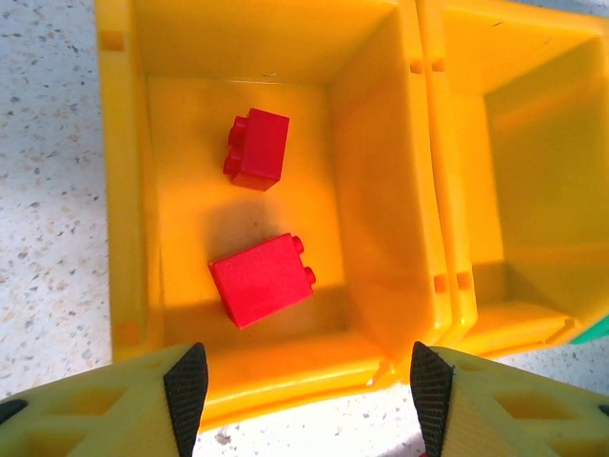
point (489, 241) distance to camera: 25 cm
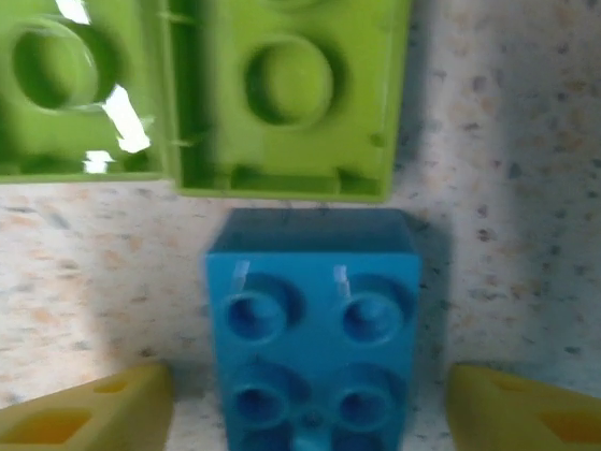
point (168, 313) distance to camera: 9 cm
